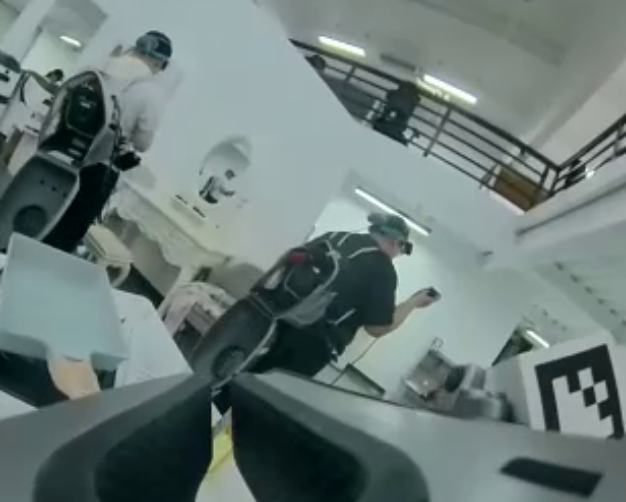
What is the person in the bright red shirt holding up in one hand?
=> The person holding up a small dark object is wearing a black shirt, not a bright red one.
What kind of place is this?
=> A large indoor room with an upper balcony
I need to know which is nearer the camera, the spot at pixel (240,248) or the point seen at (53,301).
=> the point seen at (53,301)
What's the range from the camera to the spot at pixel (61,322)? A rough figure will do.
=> roughly 27 cm
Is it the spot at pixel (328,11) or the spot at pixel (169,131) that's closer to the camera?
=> the spot at pixel (169,131)
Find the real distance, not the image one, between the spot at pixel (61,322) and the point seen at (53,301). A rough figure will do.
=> roughly 4 cm
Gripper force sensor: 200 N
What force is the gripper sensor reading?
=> The gripper force sensor reads 200 N.
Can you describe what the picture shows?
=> A tilted view past dark gripper jaws shows two people with headgear and backpacks in a white-walled room, with a dark-railed balcony above and a black-and-white square marker at the right.
